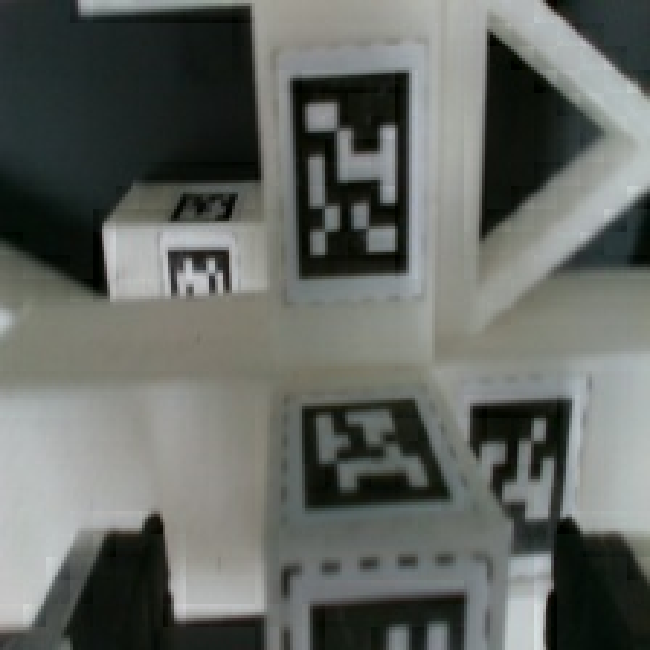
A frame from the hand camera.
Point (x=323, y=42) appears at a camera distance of 3.0 in.
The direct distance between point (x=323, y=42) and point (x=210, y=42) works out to 4.2 in.
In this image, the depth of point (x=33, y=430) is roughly 3.4 in.
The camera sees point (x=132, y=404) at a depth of 3.4 in.
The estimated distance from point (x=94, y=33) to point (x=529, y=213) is 6.1 in.
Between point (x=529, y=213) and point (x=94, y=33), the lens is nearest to point (x=529, y=213).
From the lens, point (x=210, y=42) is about 6.7 in away.
